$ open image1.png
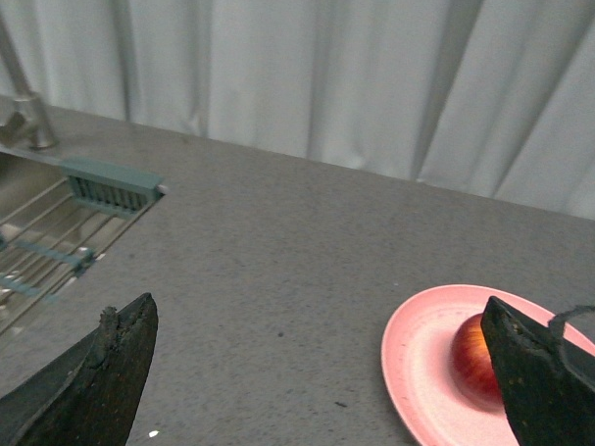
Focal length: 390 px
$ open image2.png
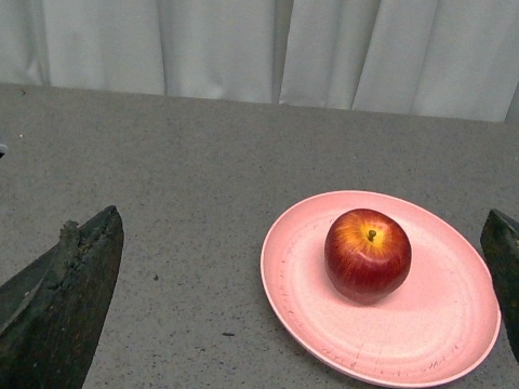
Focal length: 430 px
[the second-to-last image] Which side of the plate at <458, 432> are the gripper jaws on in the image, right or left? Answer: Left.
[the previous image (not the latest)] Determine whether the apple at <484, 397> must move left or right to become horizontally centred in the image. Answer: Left.
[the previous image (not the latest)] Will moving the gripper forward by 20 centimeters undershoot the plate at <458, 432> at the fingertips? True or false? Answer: False.
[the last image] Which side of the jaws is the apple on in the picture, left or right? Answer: Right.
